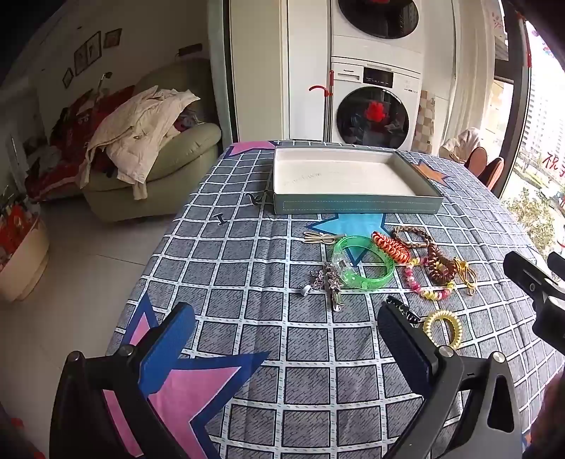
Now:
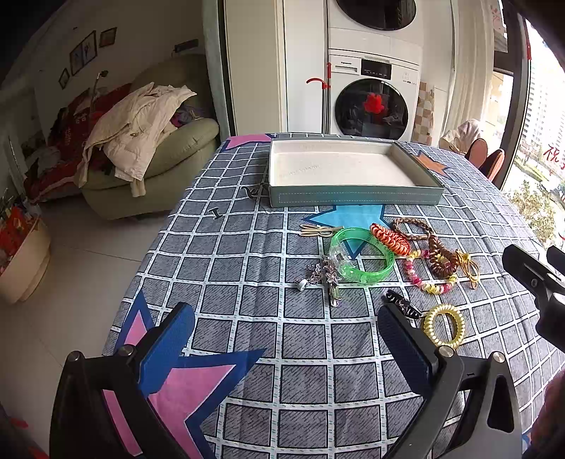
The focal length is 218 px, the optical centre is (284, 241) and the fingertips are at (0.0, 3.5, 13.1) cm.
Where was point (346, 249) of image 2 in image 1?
[348, 256]
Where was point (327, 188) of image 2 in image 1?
[329, 197]
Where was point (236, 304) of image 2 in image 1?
[241, 308]
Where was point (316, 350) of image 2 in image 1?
[319, 353]
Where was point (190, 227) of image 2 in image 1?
[195, 232]
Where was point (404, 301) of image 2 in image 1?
[404, 306]
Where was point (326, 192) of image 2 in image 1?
[328, 201]
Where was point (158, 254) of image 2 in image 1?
[163, 258]
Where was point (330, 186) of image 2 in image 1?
[333, 195]
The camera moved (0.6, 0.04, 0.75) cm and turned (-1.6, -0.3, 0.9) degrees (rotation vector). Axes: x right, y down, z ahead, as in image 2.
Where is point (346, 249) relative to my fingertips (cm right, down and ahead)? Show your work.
Same point in image 1: (348, 256)
Lens distortion: small
Without the rotation = (348, 256) rotated by (1.6, 0.3, -0.9) degrees = (349, 249)
Shift in x = 349 - 346 = 3 px, too small to triangulate
Depth by eye: about 25.1 cm
Right of the camera: about 7.3 cm
Down from the camera: about 0.9 cm
Offset = (right, down, depth) - fingertips = (7.3, 0.9, 25.1) - (0.0, 3.5, 13.1) = (7.3, -2.6, 12.0) cm
If I closed now, would that point be between the fingertips? no
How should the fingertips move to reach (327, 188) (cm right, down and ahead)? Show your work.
Same point in image 1: (329, 197)
Lens distortion: small
Without the rotation = (329, 197) rotated by (1.6, 0.3, -0.9) degrees = (330, 190)
Shift in x = 330 - 327 = 3 px, too small to triangulate
Depth by eye: about 28.7 cm
Right of the camera: about 5.7 cm
Down from the camera: about -7.2 cm
Offset = (right, down, depth) - fingertips = (5.7, -7.2, 28.7) - (0.0, 3.5, 13.1) = (5.7, -10.7, 15.6) cm
If I closed now, would that point be between the fingertips? no
